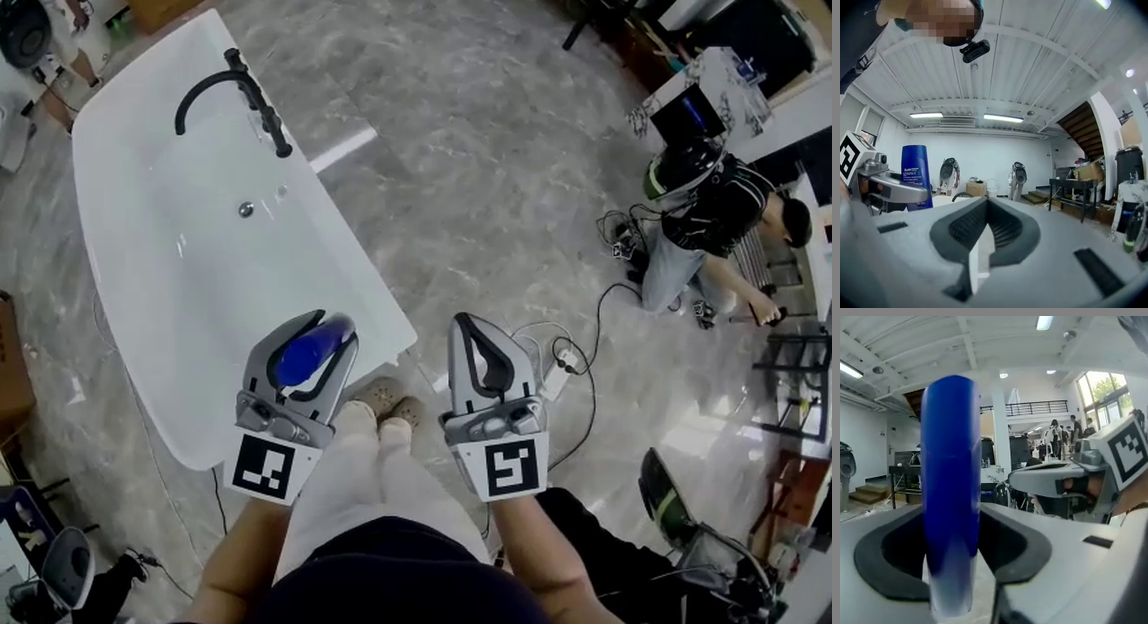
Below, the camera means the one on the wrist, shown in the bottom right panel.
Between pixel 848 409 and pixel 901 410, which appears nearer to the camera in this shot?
pixel 848 409

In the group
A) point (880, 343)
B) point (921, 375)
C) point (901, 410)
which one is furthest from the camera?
point (901, 410)

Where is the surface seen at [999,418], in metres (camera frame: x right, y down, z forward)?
(0.131, -0.909, 2.268)

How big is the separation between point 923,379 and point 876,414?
2.15 meters

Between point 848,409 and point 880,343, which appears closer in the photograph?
point 880,343

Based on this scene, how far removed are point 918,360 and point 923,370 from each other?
350 mm

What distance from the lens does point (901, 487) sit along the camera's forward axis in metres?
2.31

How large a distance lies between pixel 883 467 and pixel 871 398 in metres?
2.18

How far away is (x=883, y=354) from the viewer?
1.11 metres

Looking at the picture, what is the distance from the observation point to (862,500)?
188.7 centimetres

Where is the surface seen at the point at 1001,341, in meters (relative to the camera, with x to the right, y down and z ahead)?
(0.288, -2.064, 1.604)

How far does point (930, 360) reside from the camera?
65.69 inches

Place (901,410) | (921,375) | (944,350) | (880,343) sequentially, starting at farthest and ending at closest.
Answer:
(901,410)
(921,375)
(944,350)
(880,343)

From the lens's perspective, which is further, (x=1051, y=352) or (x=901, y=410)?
(x=901, y=410)

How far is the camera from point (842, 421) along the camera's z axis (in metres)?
1.54

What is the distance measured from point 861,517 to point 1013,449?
118.32 inches

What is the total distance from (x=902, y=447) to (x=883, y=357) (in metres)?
3.52

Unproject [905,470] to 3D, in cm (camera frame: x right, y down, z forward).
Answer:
(-145.6, 5.9, 188.4)

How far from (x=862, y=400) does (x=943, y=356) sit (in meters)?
2.29

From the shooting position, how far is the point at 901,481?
234.9cm

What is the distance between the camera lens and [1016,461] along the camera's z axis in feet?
8.71

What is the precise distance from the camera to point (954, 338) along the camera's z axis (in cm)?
115.6

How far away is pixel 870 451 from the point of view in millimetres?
2570
